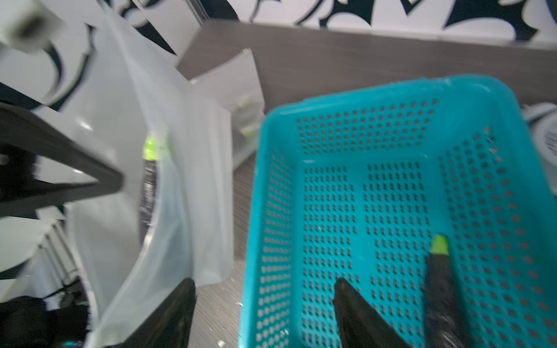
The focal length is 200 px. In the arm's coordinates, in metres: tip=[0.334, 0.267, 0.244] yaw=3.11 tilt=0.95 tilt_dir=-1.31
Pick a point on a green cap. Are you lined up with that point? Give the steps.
Green cap: at (439, 244)
Spot straight below the gripper: (325, 277)
Offset right in the image ≈ 0.146 m
Offset up in the image ≈ 0.038 m
Image right, in the arm's axes = (cos(yaw), sin(yaw)) = (cos(3.11), sin(3.11)) = (-1.000, 0.032)
Image up, in the arm's axes = (-sin(yaw), cos(yaw)) = (-0.032, -1.000)
Move = offset right × image right + offset up × image up = 0.146 × (-1.000, 0.032) + 0.038 × (-0.032, -1.000) = (-0.147, -0.033) m
Target = tip + move = (0.334, 0.267) + (-0.147, -0.033) = (0.187, 0.234) m
Distance to move = √((-0.147)² + (-0.033)²) = 0.151 m
Lined up (within 0.02 m)? 0.151 ≥ 0.02, so no
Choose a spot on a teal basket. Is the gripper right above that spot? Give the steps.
Teal basket: at (397, 163)
Spot straight below the gripper: (325, 277)
Offset right in the image ≈ 0.124 m
Offset up in the image ≈ 0.149 m
Image right, in the arm's axes = (cos(yaw), sin(yaw)) = (cos(3.11), sin(3.11)) = (-1.000, 0.032)
Image up, in the arm's axes = (-sin(yaw), cos(yaw)) = (-0.032, -1.000)
Move = offset right × image right + offset up × image up = 0.124 × (-1.000, 0.032) + 0.149 × (-0.032, -1.000) = (-0.129, -0.145) m
Target = tip + move = (0.334, 0.267) + (-0.129, -0.145) = (0.205, 0.122) m
Distance to move = √((-0.129)² + (-0.145)²) = 0.194 m
Lined up (within 0.02 m)? 0.194 ≥ 0.02, so no
